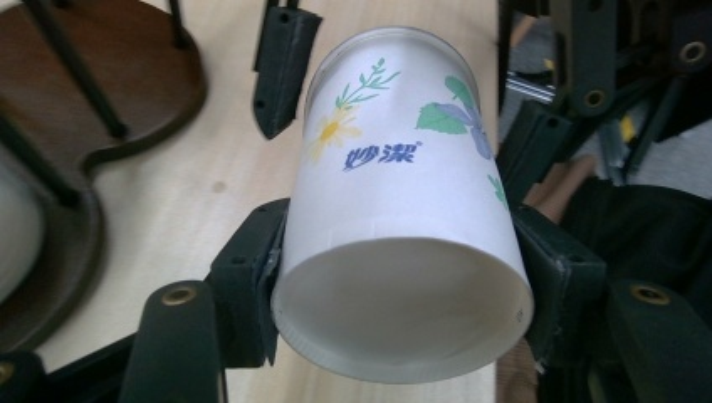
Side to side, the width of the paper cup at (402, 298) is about 4.5 centimetres.
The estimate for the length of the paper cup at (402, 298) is 8.9 centimetres.
